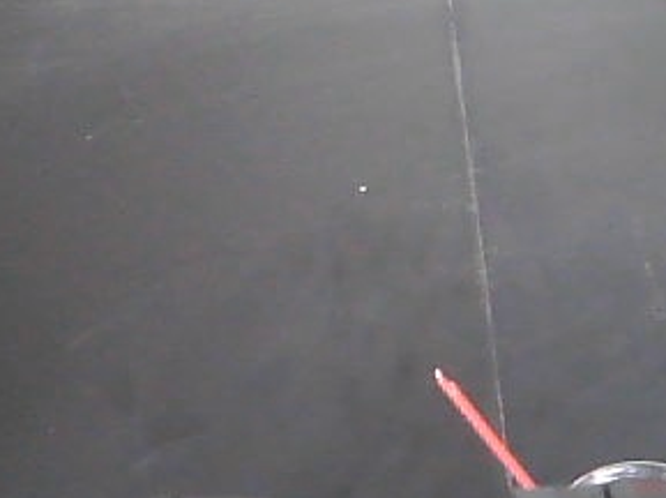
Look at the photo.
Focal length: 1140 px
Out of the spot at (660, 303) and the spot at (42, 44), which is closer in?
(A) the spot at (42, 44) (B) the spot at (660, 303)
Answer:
B
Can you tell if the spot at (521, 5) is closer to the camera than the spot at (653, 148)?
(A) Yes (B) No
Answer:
B
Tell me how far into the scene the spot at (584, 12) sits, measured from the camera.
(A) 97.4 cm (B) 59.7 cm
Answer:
B
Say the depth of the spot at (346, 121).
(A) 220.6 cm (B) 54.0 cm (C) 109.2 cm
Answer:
B
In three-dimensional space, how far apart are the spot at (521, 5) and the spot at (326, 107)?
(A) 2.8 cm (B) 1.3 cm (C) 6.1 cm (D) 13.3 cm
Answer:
D
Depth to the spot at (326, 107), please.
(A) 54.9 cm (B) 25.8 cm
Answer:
A
